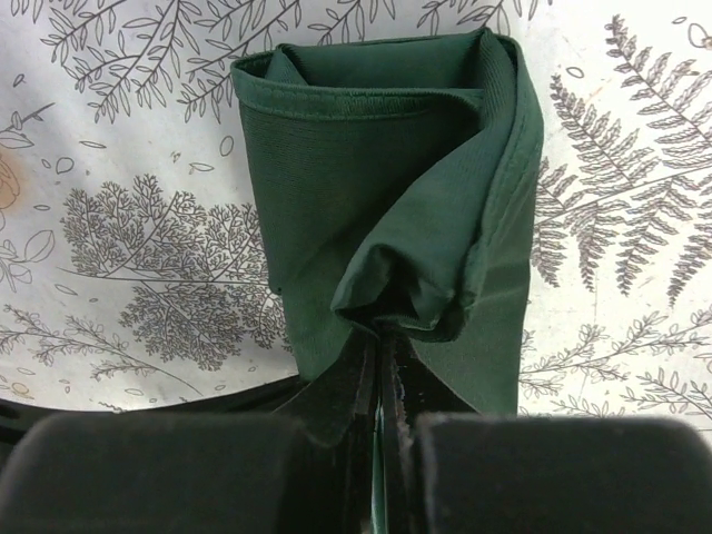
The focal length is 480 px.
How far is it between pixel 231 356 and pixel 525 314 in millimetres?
123

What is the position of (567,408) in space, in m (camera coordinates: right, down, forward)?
(0.092, 0.062, 0.203)

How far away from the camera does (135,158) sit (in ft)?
0.54

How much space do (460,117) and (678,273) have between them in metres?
0.10

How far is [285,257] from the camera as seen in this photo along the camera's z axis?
17.3cm

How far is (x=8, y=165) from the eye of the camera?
0.569ft

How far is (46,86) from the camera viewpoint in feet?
0.51

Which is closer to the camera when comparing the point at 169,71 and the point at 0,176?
the point at 169,71

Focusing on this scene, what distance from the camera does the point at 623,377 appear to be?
190mm

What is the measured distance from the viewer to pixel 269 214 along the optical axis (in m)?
0.17

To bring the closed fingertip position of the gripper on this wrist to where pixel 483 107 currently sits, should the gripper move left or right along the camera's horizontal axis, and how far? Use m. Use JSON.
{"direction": "right", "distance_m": 0.027}

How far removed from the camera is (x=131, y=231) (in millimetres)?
182

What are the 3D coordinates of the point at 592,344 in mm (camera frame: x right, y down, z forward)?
(93, 30, 182)

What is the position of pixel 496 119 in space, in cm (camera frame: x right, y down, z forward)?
(3.7, -3.9, 12.5)

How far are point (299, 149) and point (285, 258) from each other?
42 mm

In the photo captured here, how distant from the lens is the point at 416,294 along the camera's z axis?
0.13 meters

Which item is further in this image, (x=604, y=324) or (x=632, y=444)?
(x=604, y=324)

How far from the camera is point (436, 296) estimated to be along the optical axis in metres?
0.13

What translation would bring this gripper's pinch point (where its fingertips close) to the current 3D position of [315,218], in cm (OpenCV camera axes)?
(-2.1, -3.6, 1.0)

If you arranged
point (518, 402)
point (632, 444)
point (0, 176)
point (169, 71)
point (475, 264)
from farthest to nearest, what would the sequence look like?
point (518, 402) > point (0, 176) > point (169, 71) > point (475, 264) > point (632, 444)

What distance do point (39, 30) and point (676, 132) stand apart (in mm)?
192

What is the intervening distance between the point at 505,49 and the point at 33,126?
0.497 ft

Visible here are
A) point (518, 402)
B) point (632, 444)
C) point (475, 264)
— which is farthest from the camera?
point (518, 402)

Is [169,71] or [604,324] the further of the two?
[604,324]

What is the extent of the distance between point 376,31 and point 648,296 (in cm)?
13.1

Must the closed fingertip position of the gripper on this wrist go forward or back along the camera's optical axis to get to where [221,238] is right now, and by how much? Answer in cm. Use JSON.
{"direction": "forward", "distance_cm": 3.0}

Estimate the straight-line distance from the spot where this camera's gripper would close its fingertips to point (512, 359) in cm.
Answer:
7.0
